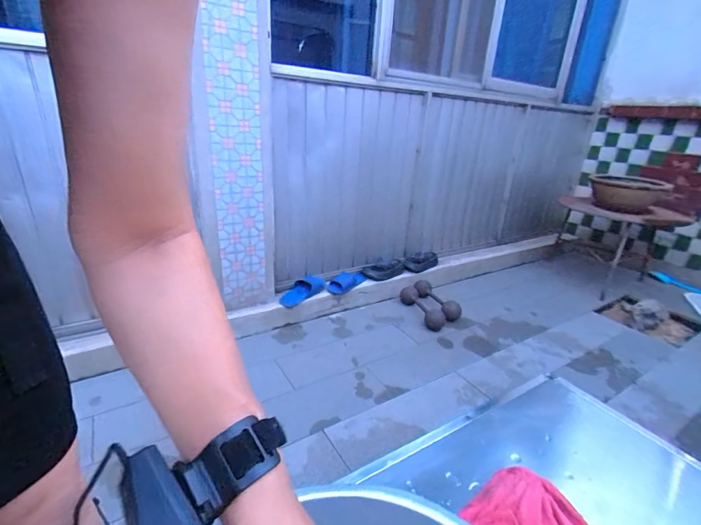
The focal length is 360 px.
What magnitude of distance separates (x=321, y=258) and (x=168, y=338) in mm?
1697

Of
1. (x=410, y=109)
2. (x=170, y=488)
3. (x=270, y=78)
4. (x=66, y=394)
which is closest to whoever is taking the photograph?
(x=170, y=488)

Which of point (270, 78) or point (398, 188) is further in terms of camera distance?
point (398, 188)

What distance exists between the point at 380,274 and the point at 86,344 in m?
1.67

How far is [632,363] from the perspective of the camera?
4.999ft

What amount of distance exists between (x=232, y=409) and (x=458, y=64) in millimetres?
2123

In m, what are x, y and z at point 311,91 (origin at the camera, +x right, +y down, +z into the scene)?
(-0.172, -0.747, 1.574)

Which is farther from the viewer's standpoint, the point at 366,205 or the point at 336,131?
the point at 366,205

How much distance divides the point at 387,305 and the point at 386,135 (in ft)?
3.02

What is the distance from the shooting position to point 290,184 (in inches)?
67.53

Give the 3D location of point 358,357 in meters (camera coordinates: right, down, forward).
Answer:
(0.036, 0.426, 1.610)

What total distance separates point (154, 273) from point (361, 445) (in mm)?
1087

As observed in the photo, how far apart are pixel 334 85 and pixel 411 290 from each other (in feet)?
3.85

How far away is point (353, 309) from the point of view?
1.97m

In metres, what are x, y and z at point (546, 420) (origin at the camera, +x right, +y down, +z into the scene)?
(0.312, 0.252, 0.574)

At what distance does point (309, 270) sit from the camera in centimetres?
190.8

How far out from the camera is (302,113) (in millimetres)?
1612

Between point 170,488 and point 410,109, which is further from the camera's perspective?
point 410,109

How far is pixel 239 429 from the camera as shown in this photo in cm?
22.9

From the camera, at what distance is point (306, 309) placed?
1793mm

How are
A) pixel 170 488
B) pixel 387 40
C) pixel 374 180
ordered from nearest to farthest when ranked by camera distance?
pixel 170 488
pixel 387 40
pixel 374 180

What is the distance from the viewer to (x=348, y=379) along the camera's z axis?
4.733ft

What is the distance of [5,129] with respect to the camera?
0.43m
